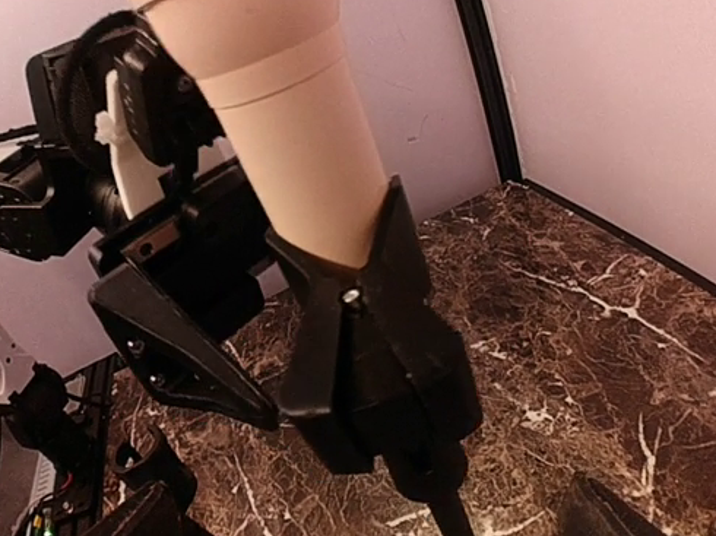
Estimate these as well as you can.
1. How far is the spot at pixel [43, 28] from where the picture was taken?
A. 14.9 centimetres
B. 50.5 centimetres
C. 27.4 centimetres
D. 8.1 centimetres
B.
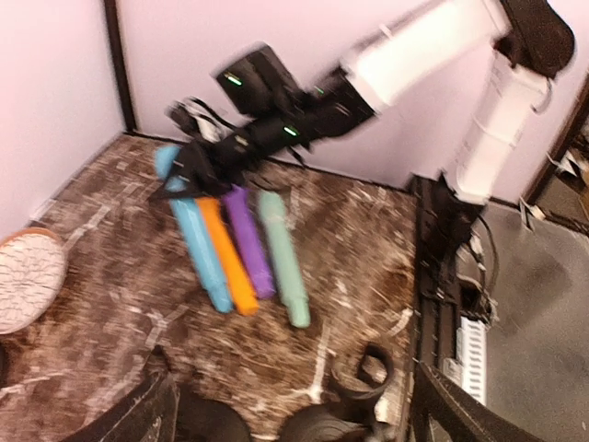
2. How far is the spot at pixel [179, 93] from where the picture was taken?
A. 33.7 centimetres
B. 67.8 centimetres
B.
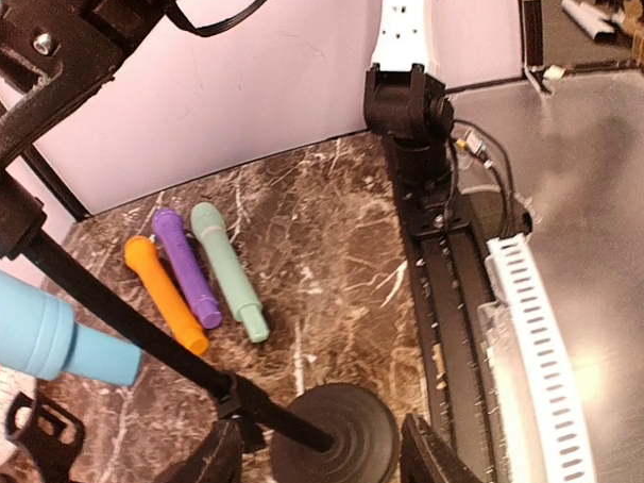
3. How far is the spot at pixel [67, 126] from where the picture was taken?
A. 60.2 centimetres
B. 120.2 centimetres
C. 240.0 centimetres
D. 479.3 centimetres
A.
